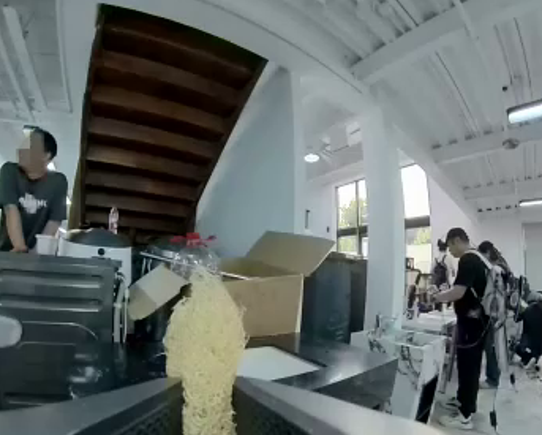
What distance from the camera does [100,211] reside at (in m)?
2.190

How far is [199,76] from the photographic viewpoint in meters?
1.776

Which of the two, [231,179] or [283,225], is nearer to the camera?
[283,225]

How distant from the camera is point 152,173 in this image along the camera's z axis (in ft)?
7.042

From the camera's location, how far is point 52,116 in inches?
75.76

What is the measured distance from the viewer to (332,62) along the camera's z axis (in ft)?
5.617

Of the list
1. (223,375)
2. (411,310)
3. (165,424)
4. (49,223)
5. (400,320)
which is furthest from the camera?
(411,310)

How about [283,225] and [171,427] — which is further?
[283,225]

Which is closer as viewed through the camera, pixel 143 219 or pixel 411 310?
pixel 411 310

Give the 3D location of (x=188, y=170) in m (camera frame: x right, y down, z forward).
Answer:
(-0.791, -0.487, 2.274)

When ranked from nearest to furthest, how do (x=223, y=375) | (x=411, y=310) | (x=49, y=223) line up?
1. (x=223, y=375)
2. (x=49, y=223)
3. (x=411, y=310)

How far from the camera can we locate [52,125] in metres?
2.065

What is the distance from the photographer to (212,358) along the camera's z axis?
0.291 ft

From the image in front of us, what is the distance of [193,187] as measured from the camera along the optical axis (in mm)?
2512

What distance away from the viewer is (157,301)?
76.2 centimetres

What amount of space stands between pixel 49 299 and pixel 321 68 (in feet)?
6.971

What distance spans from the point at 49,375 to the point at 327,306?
1.590 m

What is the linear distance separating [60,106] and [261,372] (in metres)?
2.945

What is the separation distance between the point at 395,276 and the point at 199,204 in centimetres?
212.5

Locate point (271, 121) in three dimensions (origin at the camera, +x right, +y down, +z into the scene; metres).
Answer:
(0.016, -0.736, 1.831)

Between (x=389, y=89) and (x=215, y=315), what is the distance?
2.659 metres

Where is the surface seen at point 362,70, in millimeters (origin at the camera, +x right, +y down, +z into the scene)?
(772, -1193, 1858)

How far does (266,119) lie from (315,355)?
5.527ft
